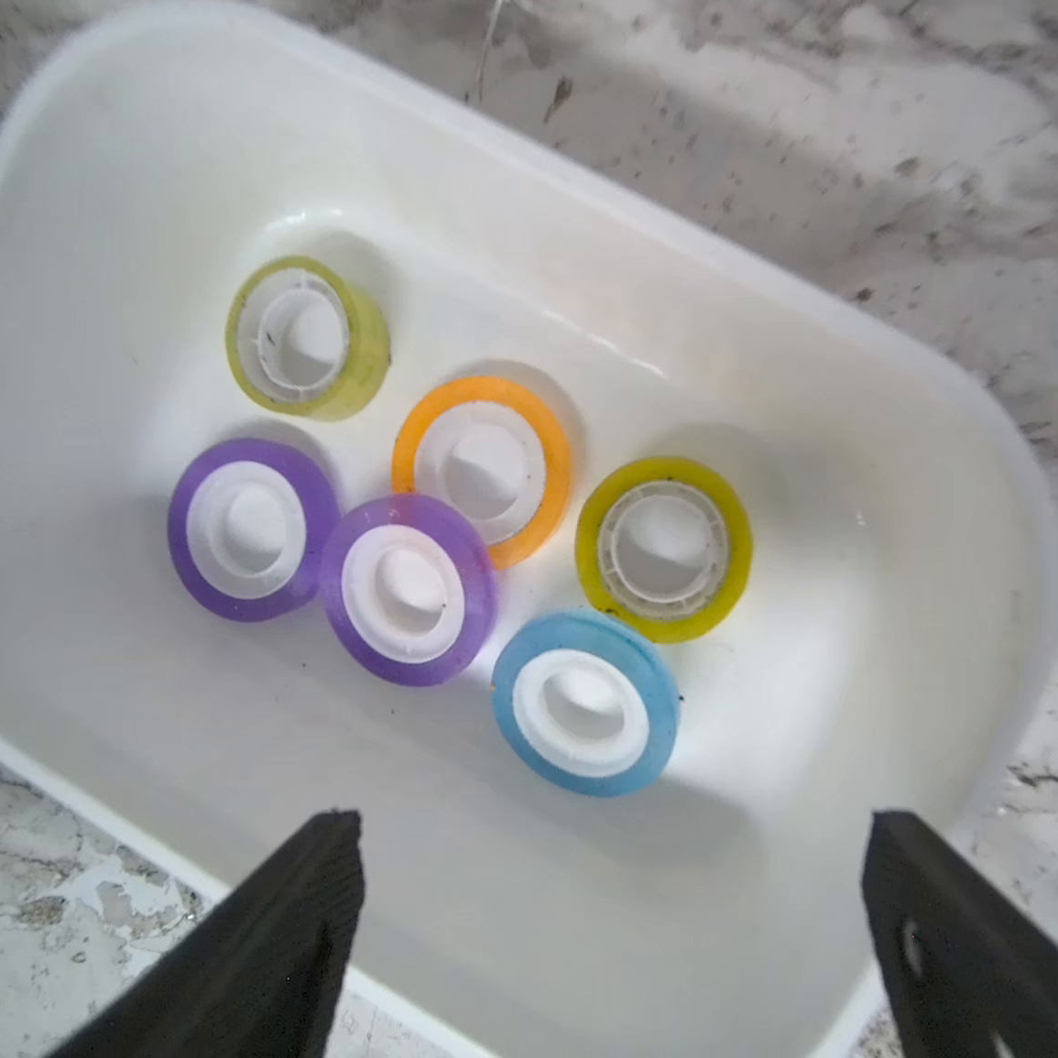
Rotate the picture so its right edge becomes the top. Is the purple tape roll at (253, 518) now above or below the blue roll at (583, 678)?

below

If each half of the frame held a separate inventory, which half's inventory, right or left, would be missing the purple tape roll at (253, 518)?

right

